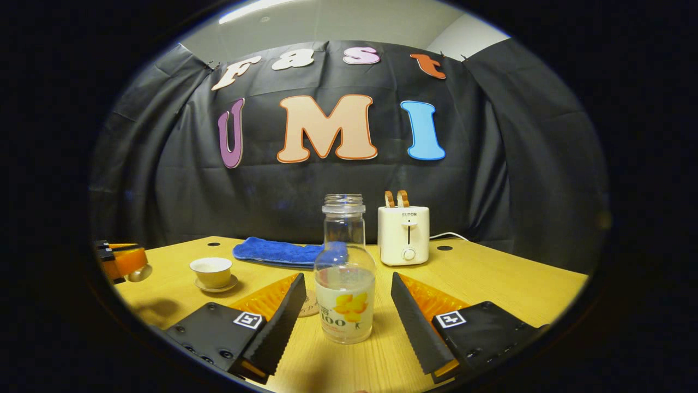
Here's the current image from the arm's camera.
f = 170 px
[request] Which one is closer up, the coaster near (308,307) or the capless bottle near (344,284)?
[reply] capless bottle
[request] How far is it from the surface at (421,266) over to the coaster near (308,307) (centimetres)?
[reply] 31.0
[request] How far into the scene is the surface at (459,122), counting from the camera (centimetres)?
[reply] 50.6
[request] What depth does the camera see the surface at (409,107) at (centimetres)?
[reply] 50.1
[request] How much is the distance from the surface at (328,190) to the capless bottle near (344,284) (centimetres)?
[reply] 47.6
